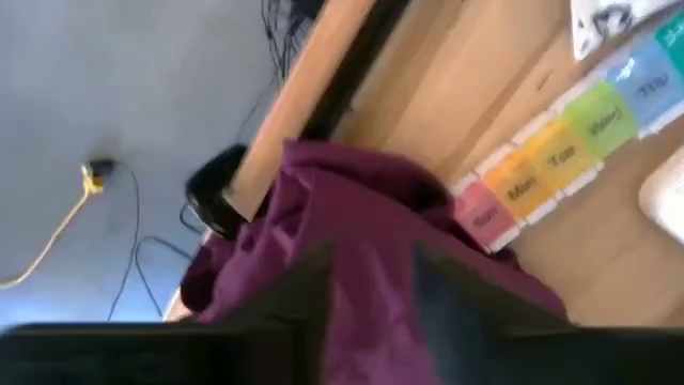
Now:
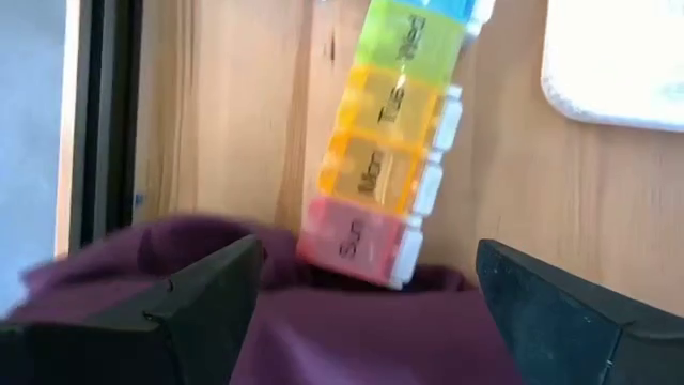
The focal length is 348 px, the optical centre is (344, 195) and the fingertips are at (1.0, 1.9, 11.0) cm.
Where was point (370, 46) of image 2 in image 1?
[579, 115]
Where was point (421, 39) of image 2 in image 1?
[610, 126]
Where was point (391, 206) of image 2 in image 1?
[517, 210]
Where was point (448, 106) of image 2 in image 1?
[589, 172]
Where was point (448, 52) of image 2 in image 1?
[614, 142]
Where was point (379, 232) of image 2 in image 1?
[501, 221]
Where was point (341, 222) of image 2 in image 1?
[484, 205]
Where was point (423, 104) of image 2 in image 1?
[579, 165]
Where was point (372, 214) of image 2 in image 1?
[505, 209]
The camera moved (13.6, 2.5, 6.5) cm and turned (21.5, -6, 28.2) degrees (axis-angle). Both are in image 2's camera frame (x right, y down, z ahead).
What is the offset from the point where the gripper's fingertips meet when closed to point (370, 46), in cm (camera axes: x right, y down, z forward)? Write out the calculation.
Match in image 1: (579, 115)
Lens distortion: small
With the camera's turn undone = (579, 115) rotated by (-21.5, 6, -28.2) degrees = (578, 131)
Disparity in x = 578 − 370 = 208 px
Pixels from centre = 578 − 344 = 234 px
Depth = (focal length × move right − pixels from centre × move ahead) / disparity = (348 × 13.6 − 234 × 6.5) / 208 = (4732.8 − 1521) / 208 = 3211.8 / 208 = 15.4 cm
Right of the camera = (x − centre x) × depth / focal length = (370 − 344) × 15.4 / 348 = 1.2 cm
Down from the camera = (y − centre y) × depth / focal length = (46 − 195) × 15.4 / 348 = -6.6 cm
Offset = (right, down, depth) − fingertips = (1.2, -6.6, 15.4) − (1.0, 1.9, 11.0) = (0.2, -8.5, 4.4) cm
Between the fingers? no
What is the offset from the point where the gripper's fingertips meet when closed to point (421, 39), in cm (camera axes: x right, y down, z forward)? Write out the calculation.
Match in image 1: (610, 126)
Lens distortion: small
With the camera's turn undone = (610, 126) rotated by (-21.5, 6, -28.2) degrees = (614, 124)
Disparity in x = 614 − 421 = 193 px
Pixels from centre = 614 − 344 = 270 px
Depth = (focal length × move right − pixels from centre × move ahead) / disparity = (348 × 13.6 − 270 × 6.5) / 193 = (4732.8 − 1755) / 193 = 2977.8 / 193 = 15.4 cm
Right of the camera = (x − centre x) × depth / focal length = (421 − 344) × 15.4 / 348 = 3.4 cm
Down from the camera = (y − centre y) × depth / focal length = (39 − 195) × 15.4 / 348 = -6.9 cm
Offset = (right, down, depth) − fingertips = (3.4, -6.9, 15.4) − (1.0, 1.9, 11.0) = (2.4, -8.8, 4.4) cm
Between the fingers? no
